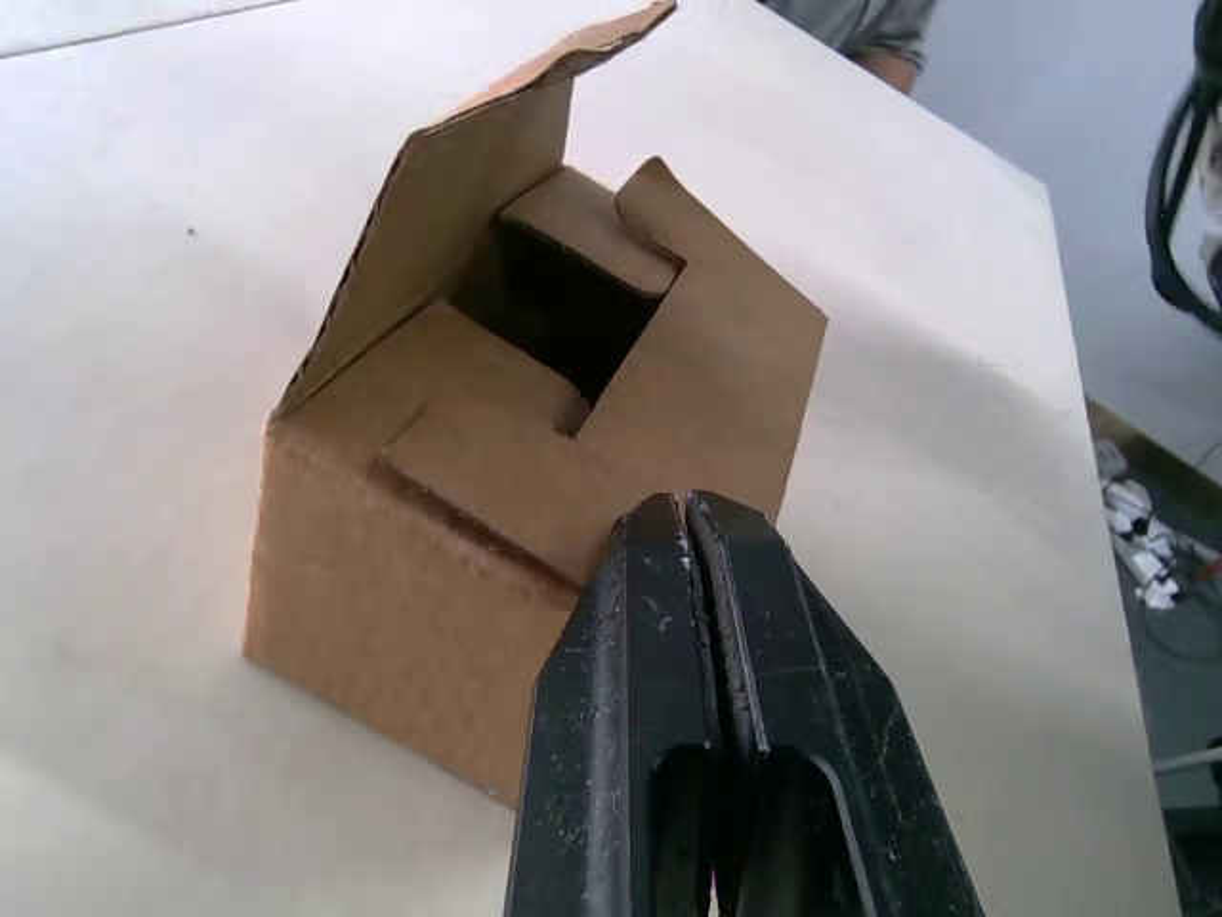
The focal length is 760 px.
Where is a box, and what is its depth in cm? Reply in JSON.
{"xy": [468, 409], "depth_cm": 10.3}
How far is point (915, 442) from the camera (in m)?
0.272
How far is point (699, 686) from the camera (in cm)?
6.1
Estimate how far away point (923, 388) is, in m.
0.301
